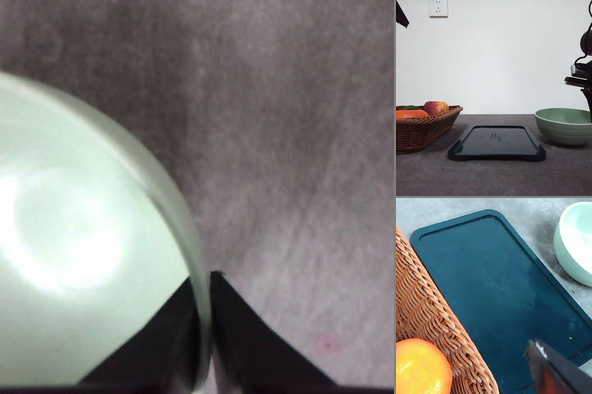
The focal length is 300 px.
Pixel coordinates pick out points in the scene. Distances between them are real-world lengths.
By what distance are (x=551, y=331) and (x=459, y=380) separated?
154 millimetres

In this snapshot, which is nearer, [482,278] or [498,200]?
[482,278]

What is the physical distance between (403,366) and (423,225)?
9.84 inches

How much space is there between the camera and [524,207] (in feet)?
1.726

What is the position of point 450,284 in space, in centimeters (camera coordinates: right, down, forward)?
(-5.8, -1.5, 39.6)

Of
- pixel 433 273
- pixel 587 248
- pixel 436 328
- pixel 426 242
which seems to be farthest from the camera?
pixel 587 248

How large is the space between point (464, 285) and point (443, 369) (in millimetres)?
153

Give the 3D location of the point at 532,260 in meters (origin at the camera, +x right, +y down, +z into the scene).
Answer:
(0.058, -0.053, 0.456)

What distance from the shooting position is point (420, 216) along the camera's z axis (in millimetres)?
452

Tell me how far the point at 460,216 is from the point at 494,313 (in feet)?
0.571

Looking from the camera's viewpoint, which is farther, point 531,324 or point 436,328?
point 531,324

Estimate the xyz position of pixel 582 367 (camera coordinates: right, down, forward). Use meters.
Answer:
(0.109, 0.088, 0.390)

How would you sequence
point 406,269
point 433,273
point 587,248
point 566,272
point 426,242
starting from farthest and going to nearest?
point 587,248 > point 566,272 > point 426,242 > point 433,273 > point 406,269

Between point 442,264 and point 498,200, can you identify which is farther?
point 498,200

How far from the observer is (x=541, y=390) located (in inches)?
4.57

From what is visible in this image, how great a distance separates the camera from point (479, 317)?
0.383 m

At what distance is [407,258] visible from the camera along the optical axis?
1.084 feet

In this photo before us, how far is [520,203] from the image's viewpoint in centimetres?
52.9

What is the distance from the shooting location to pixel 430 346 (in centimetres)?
28.1

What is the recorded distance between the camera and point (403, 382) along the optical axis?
0.253 meters

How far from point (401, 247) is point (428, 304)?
0.079m

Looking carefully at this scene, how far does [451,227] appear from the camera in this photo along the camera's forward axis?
44.9cm

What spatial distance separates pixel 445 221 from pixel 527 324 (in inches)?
7.80
